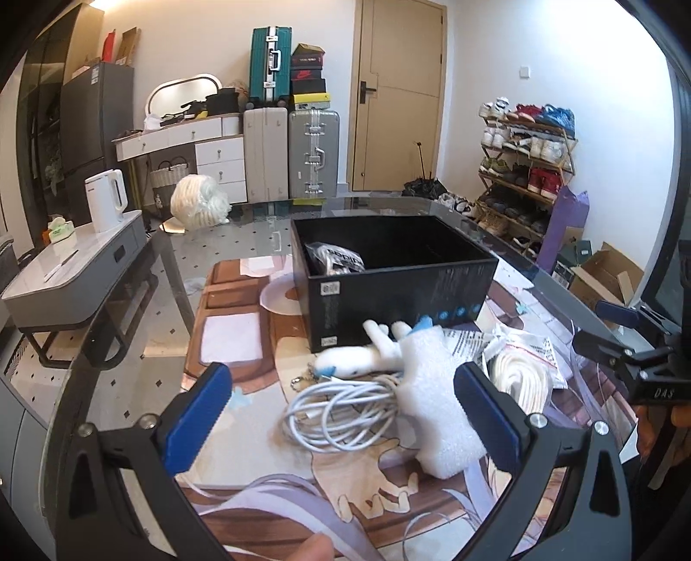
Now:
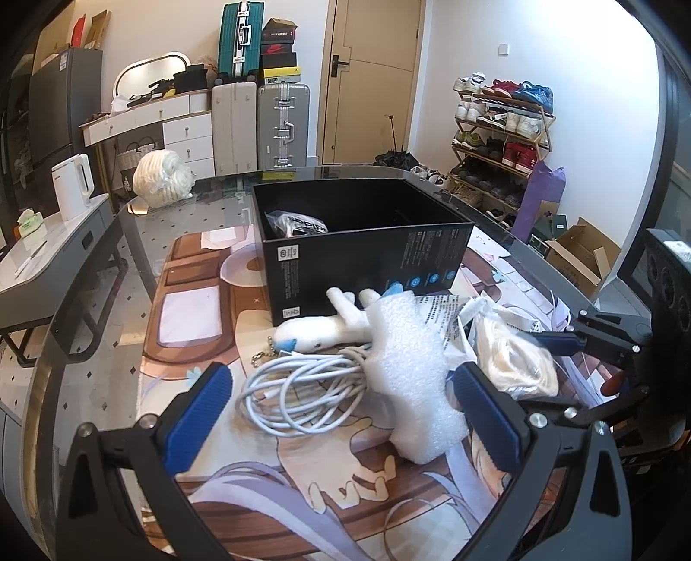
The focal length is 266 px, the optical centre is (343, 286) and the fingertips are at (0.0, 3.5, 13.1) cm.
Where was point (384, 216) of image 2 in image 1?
[415, 252]
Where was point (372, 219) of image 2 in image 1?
[404, 255]
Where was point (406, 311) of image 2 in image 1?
[435, 343]
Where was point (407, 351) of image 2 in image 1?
[435, 378]
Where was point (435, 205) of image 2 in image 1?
[463, 241]
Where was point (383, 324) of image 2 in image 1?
[414, 354]
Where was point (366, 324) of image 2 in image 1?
[399, 355]
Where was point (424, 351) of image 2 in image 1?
[450, 379]
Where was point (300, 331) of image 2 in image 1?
[339, 360]
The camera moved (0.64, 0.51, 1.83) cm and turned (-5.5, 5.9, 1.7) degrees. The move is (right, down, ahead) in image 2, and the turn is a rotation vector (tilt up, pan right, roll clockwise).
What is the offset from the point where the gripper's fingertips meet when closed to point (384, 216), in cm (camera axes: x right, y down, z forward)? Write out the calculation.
In image 1: (415, 252)
Lens distortion: small
Without the rotation = (415, 252) rotated by (5.5, -5.9, -1.7) degrees = (386, 225)
Disparity in y = 225 - 216 = 9 px, too small to triangulate
Estimated depth ≈ 31.0 cm
Right of the camera ≈ 4.9 cm
Down from the camera ≈ -8.5 cm
Offset = (right, down, depth) - fingertips = (4.9, -8.5, 31.0) - (0.0, 3.5, 13.1) = (4.9, -12.0, 17.9) cm
Is that point where the fingertips would close? no
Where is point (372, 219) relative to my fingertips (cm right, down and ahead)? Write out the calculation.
In image 1: (404, 255)
Lens distortion: small
Without the rotation = (404, 255) rotated by (5.5, -5.9, -1.7) degrees = (375, 228)
Disparity in y = 228 - 219 = 9 px, too small to triangulate
Estimated depth ≈ 30.7 cm
Right of the camera ≈ 3.5 cm
Down from the camera ≈ -8.0 cm
Offset = (right, down, depth) - fingertips = (3.5, -8.0, 30.7) - (0.0, 3.5, 13.1) = (3.5, -11.5, 17.6) cm
Is that point where the fingertips would close? no
